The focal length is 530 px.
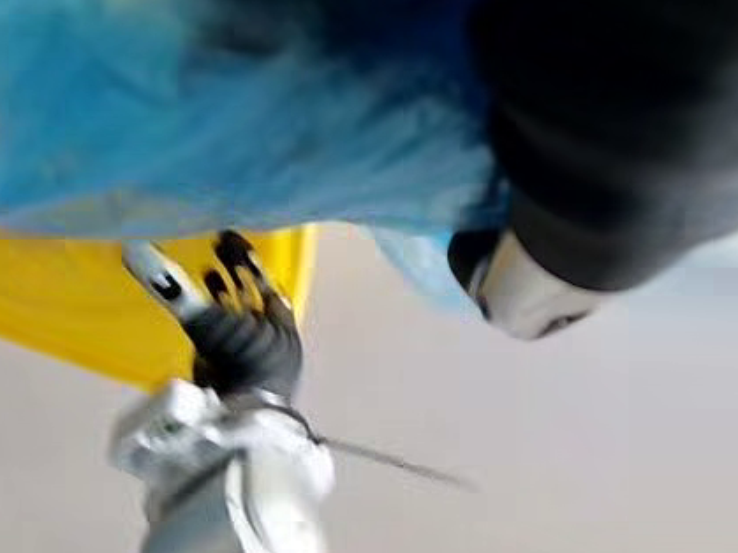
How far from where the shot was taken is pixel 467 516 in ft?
1.83

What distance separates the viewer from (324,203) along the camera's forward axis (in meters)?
0.09

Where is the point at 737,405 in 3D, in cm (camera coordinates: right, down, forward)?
(28.7, 10.1, 39.1)

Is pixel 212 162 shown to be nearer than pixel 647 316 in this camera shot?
Yes

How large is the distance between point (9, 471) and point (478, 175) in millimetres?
760

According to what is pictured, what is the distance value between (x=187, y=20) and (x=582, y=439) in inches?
18.21

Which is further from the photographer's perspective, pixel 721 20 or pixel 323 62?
pixel 323 62

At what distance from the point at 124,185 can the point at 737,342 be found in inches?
15.87

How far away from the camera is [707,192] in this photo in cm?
5.2

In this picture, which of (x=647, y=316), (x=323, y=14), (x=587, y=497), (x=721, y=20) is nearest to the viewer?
(x=721, y=20)

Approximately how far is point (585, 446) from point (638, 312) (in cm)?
15.8

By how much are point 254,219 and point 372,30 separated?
42mm

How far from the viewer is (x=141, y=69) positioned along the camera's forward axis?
8.2cm

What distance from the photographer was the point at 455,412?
0.46 metres

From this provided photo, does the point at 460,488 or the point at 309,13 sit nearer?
the point at 309,13

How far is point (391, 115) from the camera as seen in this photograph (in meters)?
0.08

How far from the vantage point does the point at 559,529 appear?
54.5 centimetres

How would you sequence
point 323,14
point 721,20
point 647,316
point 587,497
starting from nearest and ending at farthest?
1. point 721,20
2. point 323,14
3. point 647,316
4. point 587,497

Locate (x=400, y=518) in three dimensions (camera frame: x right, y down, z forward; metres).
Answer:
(0.036, 0.266, 0.584)

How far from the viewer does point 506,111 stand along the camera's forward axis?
0.06m

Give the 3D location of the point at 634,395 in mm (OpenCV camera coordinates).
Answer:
(211, 94, 404)

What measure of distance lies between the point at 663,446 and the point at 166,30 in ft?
1.60

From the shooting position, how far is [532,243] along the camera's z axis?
0.235 feet
